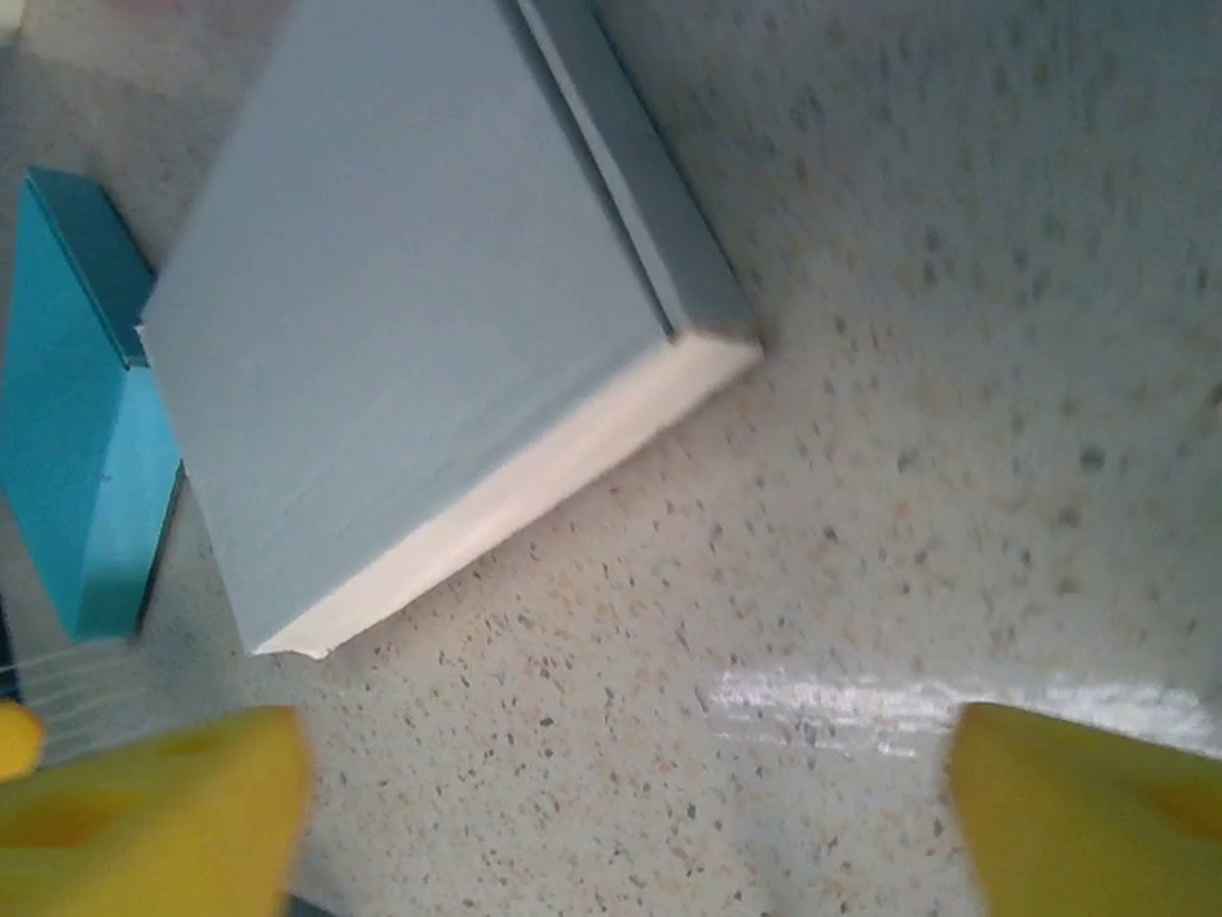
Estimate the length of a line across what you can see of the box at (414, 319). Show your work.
Actual size ~ 13.6 cm
Endpoints: (271, 51), (524, 524)
Apparent size = sqrt((524 - 271)**2 + (524 - 51)**2) = 536 px
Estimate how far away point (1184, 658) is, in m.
0.112
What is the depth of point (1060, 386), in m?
0.118
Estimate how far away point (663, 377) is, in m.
0.139
